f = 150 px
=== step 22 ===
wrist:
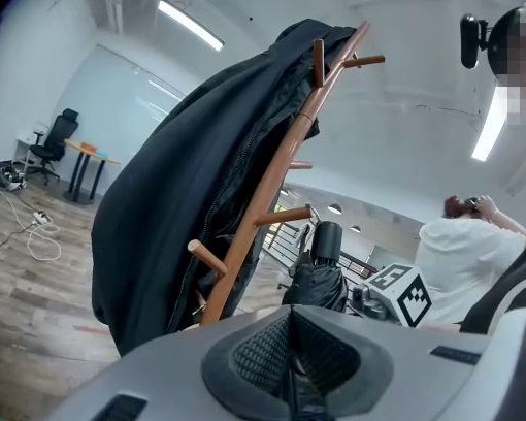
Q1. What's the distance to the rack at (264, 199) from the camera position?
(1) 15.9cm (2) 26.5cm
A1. 2

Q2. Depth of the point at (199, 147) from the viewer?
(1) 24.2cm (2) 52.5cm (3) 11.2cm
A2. 1

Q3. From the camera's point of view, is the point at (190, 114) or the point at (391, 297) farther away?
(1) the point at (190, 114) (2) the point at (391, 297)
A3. 1

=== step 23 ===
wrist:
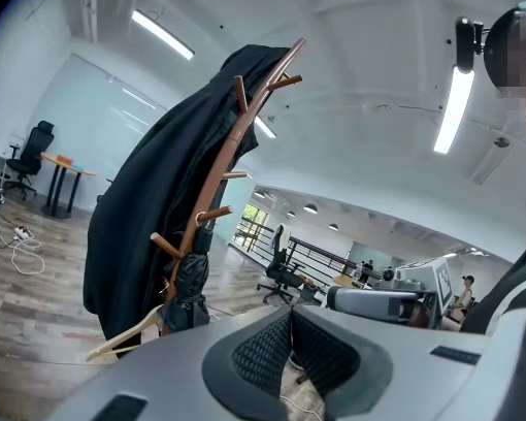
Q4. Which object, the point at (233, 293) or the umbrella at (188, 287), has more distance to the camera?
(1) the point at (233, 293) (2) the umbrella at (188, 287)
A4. 1

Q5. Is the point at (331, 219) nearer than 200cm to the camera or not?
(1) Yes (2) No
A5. 2

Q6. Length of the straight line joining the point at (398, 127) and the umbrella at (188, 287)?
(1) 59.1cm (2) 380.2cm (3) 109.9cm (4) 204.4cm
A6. 2

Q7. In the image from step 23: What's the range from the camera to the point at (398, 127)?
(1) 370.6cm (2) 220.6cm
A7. 2

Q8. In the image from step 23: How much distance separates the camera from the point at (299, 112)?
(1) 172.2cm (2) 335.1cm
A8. 2

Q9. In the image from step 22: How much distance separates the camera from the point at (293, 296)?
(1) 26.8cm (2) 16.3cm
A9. 2

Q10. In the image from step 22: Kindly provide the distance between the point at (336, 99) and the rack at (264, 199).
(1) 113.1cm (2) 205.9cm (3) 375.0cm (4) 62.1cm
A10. 3

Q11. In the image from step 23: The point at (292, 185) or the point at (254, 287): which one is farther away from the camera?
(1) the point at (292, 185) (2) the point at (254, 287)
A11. 1

